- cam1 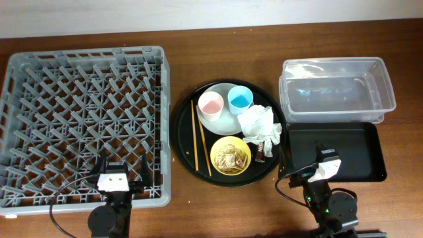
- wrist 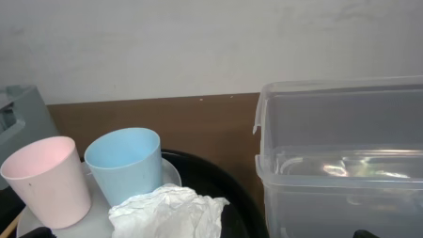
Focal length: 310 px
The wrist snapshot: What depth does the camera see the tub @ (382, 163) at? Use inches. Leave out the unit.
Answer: 14.6
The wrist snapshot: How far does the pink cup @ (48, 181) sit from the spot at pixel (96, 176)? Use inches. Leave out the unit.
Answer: 1.8
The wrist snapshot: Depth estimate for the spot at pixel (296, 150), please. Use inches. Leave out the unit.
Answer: 16.0
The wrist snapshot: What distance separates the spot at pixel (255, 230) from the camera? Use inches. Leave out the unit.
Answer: 11.6
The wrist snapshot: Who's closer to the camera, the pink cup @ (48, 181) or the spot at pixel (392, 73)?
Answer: pink cup @ (48, 181)
